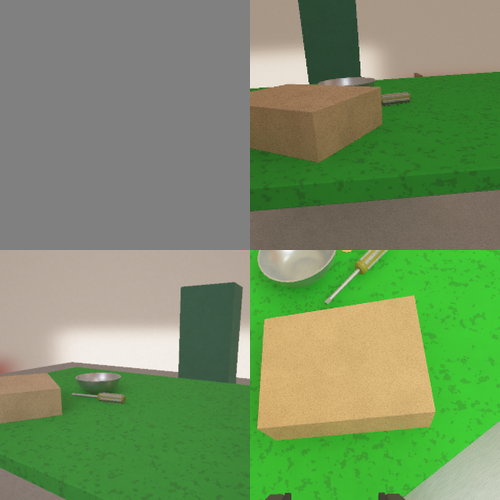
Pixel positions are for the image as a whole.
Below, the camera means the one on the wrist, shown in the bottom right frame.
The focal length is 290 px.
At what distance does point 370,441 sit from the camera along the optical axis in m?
0.40

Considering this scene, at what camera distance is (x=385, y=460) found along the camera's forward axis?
389 millimetres

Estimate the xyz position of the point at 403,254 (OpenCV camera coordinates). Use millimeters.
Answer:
(47, -211, 542)

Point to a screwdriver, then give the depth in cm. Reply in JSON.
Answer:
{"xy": [365, 263], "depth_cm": 51.0}

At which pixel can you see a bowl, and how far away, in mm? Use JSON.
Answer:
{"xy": [298, 253], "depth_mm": 555}

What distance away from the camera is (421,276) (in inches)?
20.35

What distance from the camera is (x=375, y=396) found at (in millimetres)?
359

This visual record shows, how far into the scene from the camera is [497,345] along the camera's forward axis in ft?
1.48

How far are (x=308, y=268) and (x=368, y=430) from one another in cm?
32.6

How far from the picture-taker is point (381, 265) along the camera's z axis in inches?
21.04

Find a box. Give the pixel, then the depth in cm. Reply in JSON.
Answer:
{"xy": [345, 371], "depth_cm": 37.6}

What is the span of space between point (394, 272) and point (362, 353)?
20.7 cm

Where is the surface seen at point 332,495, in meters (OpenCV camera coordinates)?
(-0.056, 0.157, 0.373)

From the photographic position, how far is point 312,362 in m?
0.39

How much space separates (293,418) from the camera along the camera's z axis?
353 millimetres
